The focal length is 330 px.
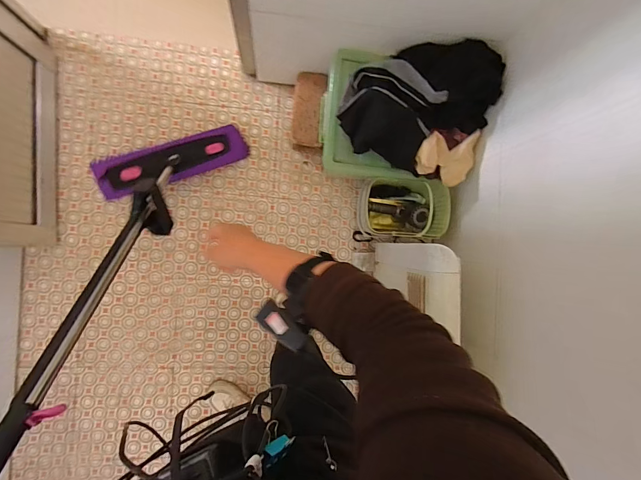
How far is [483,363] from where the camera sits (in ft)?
3.214

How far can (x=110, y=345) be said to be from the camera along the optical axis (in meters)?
1.161

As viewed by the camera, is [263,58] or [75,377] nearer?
[263,58]

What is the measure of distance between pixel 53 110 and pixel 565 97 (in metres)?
1.466

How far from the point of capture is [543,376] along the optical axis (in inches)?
31.60

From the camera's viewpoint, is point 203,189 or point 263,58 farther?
point 203,189

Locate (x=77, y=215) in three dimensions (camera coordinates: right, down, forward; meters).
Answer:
(-0.830, -0.084, 1.128)

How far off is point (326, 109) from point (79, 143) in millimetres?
854

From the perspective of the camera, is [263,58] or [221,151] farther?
[221,151]

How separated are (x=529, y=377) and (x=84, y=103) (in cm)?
158.4

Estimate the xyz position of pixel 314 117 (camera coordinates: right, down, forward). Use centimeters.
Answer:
(-2.1, -42.1, 113.2)

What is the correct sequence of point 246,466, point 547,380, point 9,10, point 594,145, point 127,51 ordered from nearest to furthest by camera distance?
point 246,466, point 594,145, point 547,380, point 9,10, point 127,51

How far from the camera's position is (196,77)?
3.852ft

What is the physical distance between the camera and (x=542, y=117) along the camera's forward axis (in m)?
0.796

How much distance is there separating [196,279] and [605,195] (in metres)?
1.167

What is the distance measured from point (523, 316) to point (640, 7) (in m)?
0.682

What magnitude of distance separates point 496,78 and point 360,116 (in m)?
0.402

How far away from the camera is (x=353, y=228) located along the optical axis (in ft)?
4.102

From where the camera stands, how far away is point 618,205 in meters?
0.635

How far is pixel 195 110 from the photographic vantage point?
3.859 ft

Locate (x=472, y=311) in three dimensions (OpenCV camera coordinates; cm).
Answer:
(47.6, 22.6, 103.6)

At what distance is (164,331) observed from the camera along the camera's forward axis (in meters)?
1.172

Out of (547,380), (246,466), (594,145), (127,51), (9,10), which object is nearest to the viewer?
(246,466)
